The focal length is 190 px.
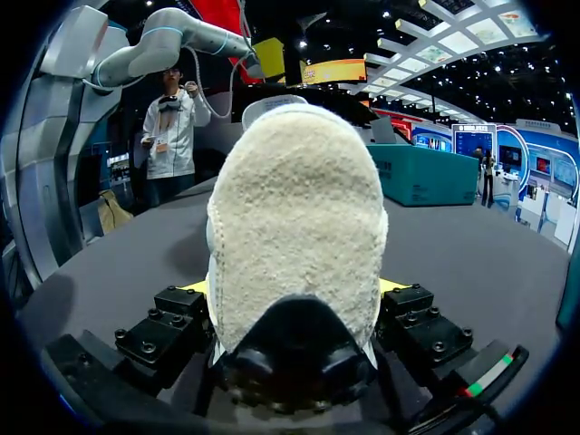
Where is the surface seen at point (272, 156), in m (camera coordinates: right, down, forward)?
(-0.007, -0.017, 0.061)

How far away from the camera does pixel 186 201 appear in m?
0.44

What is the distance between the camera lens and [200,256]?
8.10 inches

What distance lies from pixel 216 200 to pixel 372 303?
6.8 centimetres

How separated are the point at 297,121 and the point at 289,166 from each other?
1.6 cm

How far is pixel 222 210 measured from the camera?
6.3 centimetres

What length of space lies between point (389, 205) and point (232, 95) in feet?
9.11

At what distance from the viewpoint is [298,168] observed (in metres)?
0.06

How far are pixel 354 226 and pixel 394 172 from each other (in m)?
0.45

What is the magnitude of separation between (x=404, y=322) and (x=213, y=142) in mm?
2806

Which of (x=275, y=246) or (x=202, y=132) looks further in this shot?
(x=202, y=132)

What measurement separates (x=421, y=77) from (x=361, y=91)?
2439 millimetres

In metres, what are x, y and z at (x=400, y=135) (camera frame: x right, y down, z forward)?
(1.674, -1.156, 2.550)

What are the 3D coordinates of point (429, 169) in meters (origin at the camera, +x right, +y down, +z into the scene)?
(0.314, -0.090, 0.361)

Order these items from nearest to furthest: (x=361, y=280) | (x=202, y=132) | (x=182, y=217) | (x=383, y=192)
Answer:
(x=361, y=280), (x=182, y=217), (x=383, y=192), (x=202, y=132)

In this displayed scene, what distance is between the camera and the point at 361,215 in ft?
0.21

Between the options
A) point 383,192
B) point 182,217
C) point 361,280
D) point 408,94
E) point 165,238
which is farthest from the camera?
point 408,94

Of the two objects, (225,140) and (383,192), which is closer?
(383,192)

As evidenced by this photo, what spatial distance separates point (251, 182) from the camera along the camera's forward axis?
62 mm

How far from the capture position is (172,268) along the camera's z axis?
6.85 inches

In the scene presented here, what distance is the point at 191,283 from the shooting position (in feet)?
0.51

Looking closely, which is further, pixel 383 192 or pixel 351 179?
pixel 383 192

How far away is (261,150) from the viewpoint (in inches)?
2.42
